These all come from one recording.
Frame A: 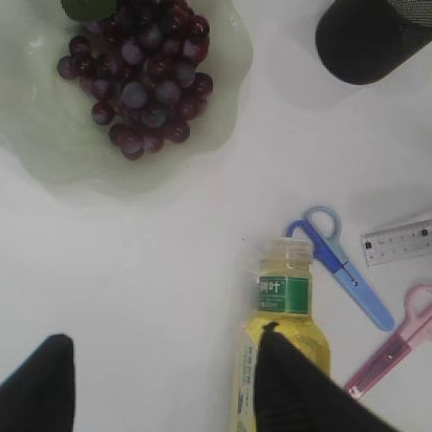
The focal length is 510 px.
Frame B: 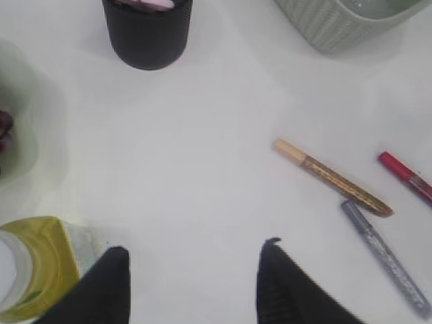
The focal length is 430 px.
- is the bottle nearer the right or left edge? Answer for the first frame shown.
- Right
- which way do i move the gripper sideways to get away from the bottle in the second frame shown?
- Right
